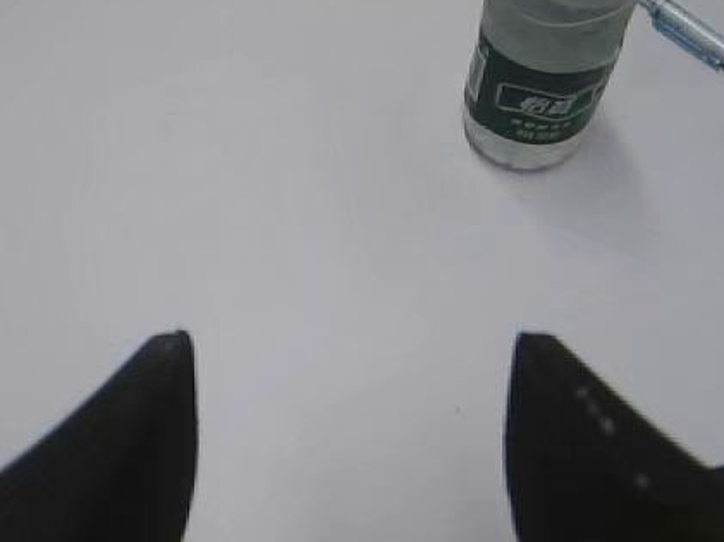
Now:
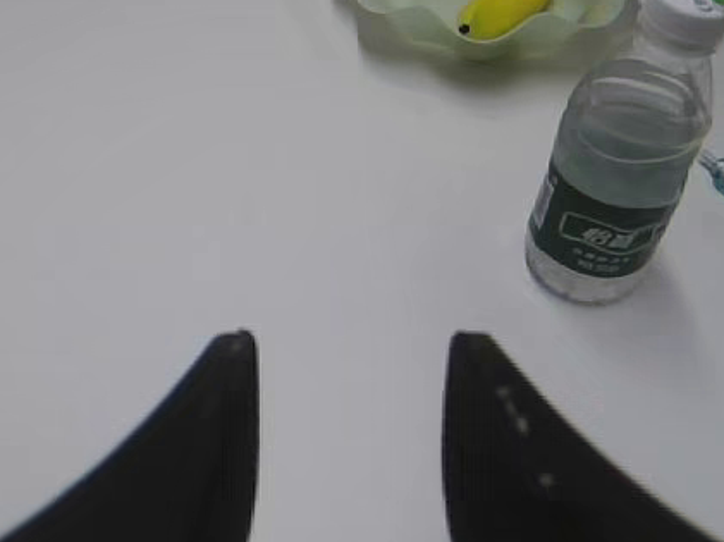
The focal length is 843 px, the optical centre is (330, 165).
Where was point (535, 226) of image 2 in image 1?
[470, 98]
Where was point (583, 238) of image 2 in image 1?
[521, 108]
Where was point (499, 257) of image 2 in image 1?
[437, 132]
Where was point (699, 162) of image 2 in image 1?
[637, 9]
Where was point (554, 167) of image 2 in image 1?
[484, 37]
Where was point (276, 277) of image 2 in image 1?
[204, 185]
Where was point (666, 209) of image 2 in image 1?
[605, 68]
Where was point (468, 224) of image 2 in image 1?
[402, 101]
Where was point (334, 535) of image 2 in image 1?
[294, 446]
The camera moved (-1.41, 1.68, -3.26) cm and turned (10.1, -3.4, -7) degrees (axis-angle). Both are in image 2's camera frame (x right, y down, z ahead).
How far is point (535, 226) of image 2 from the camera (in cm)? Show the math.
In image 1: (470, 98)
Lens distortion: small
With the camera's turn undone = (470, 98) rotated by (-10.1, 3.4, 7) degrees = (521, 268)
Parallax in y = 268 - 226 = 42 px
Pixels from centre = 268 - 165 = 103 px
Depth = (focal length * move down - pixels from centre * move ahead) / parallax = (843 * 1.68 - 103 * (-3.26)) / 42 = (1416.24 - (-335.78)) / 42 = 1752.02 / 42 = 41.7 cm
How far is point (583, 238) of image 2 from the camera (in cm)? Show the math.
In image 1: (521, 108)
Lens distortion: small
With the camera's turn undone = (521, 108) rotated by (-10.1, 3.4, 7) degrees = (572, 284)
Parallax in y = 284 - 238 = 46 px
Pixels from centre = 284 - 165 = 119 px
Depth = (focal length * move down - pixels from centre * move ahead) / parallax = (843 * 1.68 - 119 * (-3.26)) / 46 = (1416.24 - (-387.94)) / 46 = 1804.18 / 46 = 39.2 cm
